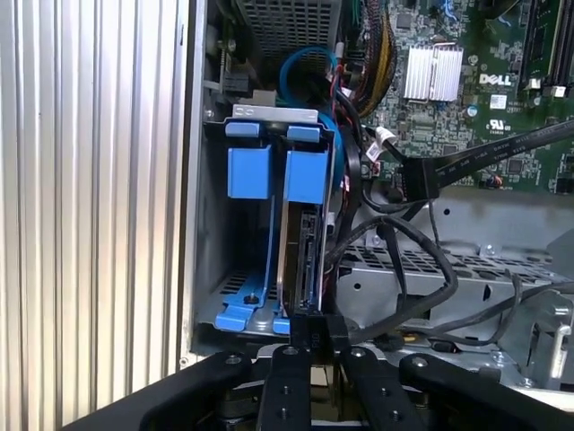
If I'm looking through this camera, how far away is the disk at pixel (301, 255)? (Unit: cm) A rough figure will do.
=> 19
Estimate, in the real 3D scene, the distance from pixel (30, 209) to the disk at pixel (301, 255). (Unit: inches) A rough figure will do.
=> 12
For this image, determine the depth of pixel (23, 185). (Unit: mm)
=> 355
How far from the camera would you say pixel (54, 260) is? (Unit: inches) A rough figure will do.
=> 14
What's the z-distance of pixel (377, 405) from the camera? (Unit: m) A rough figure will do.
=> 0.08
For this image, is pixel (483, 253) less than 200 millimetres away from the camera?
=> No.
